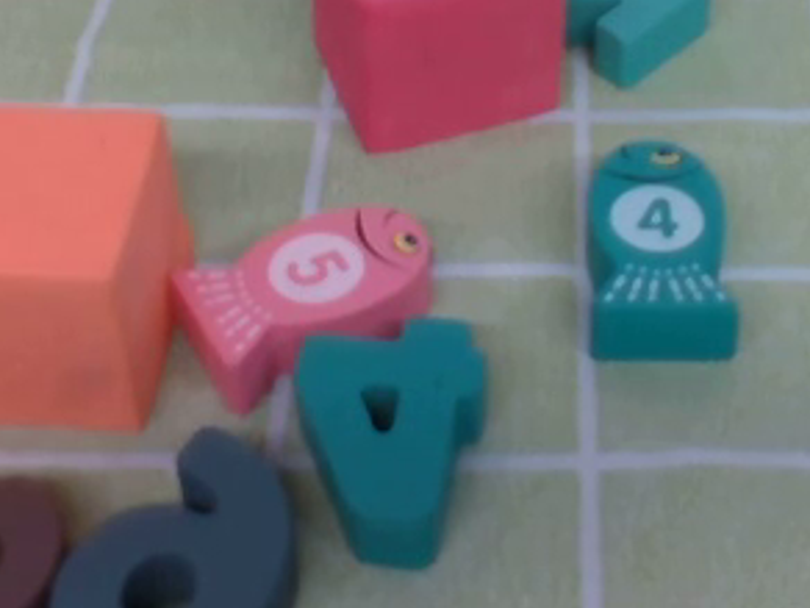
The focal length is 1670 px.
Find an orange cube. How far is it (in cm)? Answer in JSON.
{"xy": [31, 240], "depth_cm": 24.0}
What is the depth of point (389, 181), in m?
0.302
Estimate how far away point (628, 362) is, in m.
0.270
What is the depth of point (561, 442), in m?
0.258
